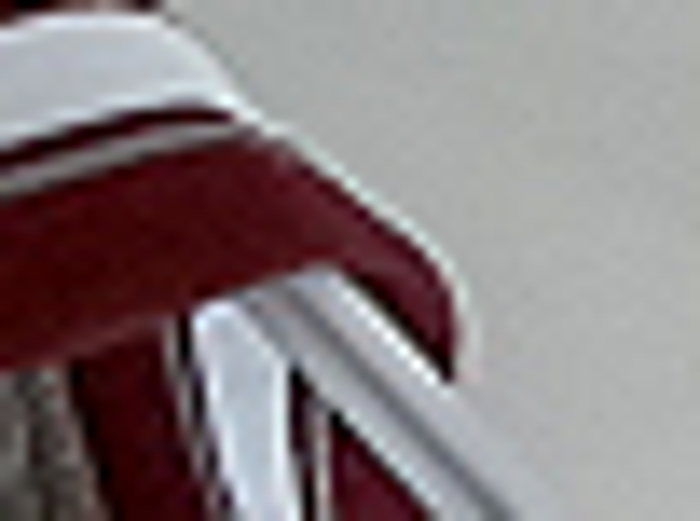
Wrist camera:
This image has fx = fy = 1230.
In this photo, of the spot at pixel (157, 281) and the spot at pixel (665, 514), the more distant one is the spot at pixel (665, 514).
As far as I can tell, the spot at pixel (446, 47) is 246 millimeters from the camera.
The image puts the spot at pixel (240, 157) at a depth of 135 millimeters.
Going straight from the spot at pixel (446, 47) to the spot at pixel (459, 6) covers 10 millimeters.
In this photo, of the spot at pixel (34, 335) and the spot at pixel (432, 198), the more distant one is the spot at pixel (432, 198).
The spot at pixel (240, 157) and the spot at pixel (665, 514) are 113 millimeters apart.
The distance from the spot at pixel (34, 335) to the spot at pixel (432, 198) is 119 millimeters.
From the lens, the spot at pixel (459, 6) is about 249 millimeters away.
